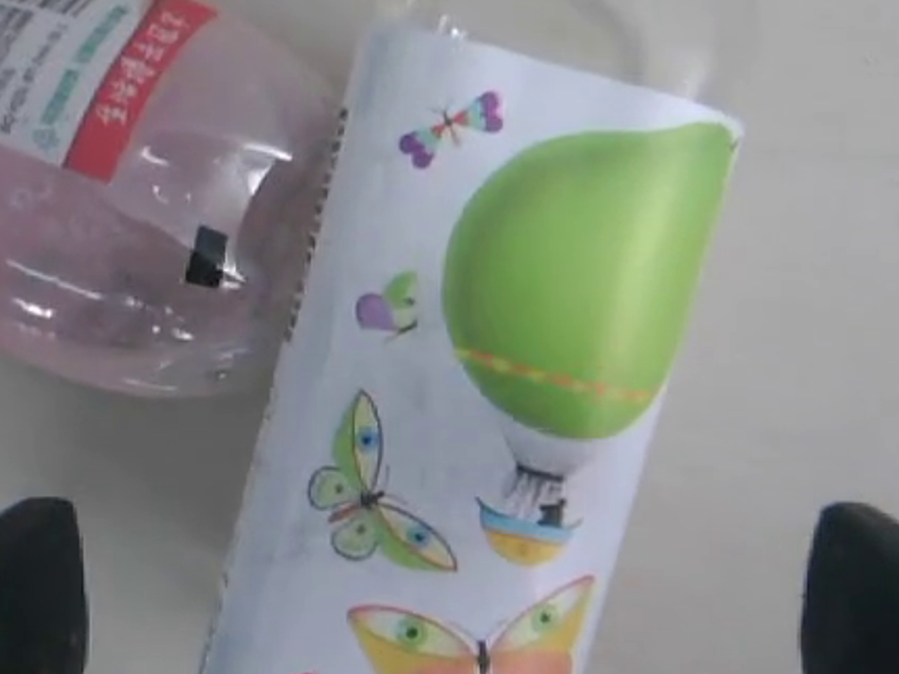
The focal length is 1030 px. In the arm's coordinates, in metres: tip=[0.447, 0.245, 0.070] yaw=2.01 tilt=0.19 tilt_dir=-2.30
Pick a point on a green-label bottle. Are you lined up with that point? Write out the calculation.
Green-label bottle: at (499, 435)
Where the gripper would land: (467, 482)
Error right in the picture ≈ 0.004 m
Error up in the picture ≈ 0.007 m
Picture right, in the arm's axes = (cos(yaw), sin(yaw)) = (cos(2.01), sin(2.01)) = (-0.425, 0.905)
Picture up, in the arm's axes = (-sin(yaw), cos(yaw)) = (-0.905, -0.425)
Move = error right × picture right + error up × picture up = 0.004 × (-0.425, 0.905) + 0.007 × (-0.905, -0.425) = (-0.008, 0.001) m
Goal = tip + move = (0.447, 0.245) + (-0.008, 0.001) = (0.439, 0.246) m
Distance to move = √((-0.008)² + 0.001²) = 0.008 m
Lined up (within 0.02 m)? 0.008 < 0.02, so yes
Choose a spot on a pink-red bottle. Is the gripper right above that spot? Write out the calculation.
Pink-red bottle: at (30, 186)
Where the gripper would land: (467, 482)
Error right in the picture ≈ -0.066 m
Error up in the picture ≈ 0.040 m
Picture right, in the arm's axes = (cos(yaw), sin(yaw)) = (cos(2.01), sin(2.01)) = (-0.425, 0.905)
Picture up, in the arm's axes = (-sin(yaw), cos(yaw)) = (-0.905, -0.425)
Move = error right × picture right + error up × picture up = -0.066 × (-0.425, 0.905) + 0.040 × (-0.905, -0.425) = (-0.008, -0.077) m
Goal = tip + move = (0.447, 0.245) + (-0.008, -0.077) = (0.439, 0.168) m
Distance to move = √((-0.008)² + (-0.077)²) = 0.077 m
Lined up (within 0.02 m)? 0.077 ≥ 0.02, so no
